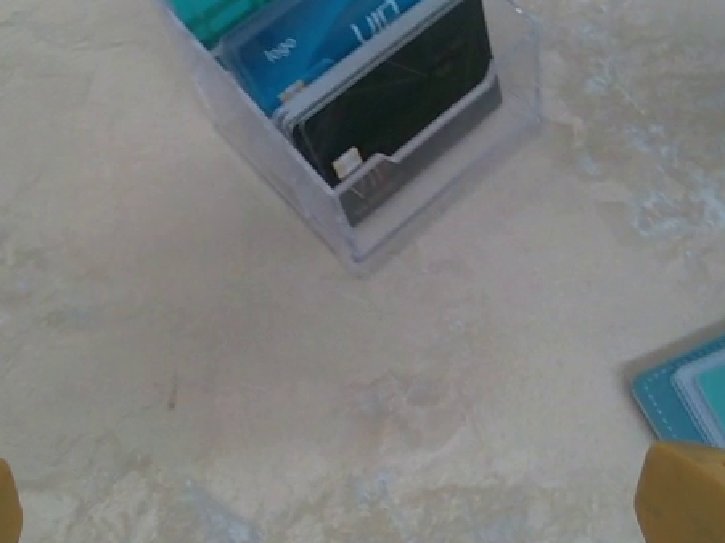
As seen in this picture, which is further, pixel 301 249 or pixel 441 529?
pixel 301 249

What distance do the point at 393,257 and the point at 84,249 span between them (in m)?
0.127

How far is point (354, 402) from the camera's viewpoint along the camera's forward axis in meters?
0.233

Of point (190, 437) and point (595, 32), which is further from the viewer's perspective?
point (595, 32)

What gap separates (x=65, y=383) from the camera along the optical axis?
0.234 metres

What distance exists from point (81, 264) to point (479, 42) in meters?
0.181

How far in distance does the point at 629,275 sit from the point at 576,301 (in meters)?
0.024

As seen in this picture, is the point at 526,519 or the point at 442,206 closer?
the point at 526,519

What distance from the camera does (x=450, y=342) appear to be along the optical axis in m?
0.240

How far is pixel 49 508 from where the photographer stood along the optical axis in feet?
0.720

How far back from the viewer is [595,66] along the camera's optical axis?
0.921ft

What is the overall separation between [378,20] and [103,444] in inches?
7.43

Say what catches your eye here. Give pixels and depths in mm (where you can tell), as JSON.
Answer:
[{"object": "card holder", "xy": [458, 156], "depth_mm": 253}, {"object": "clear box", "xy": [362, 212]}]

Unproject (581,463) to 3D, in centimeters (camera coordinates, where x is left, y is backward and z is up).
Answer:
(-7.6, -22.7, -6.7)

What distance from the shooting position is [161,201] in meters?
0.258

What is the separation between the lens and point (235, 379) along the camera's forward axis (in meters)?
0.235

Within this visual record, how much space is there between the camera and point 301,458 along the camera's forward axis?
0.226m

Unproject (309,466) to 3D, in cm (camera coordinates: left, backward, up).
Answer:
(1.9, -22.5, -7.0)
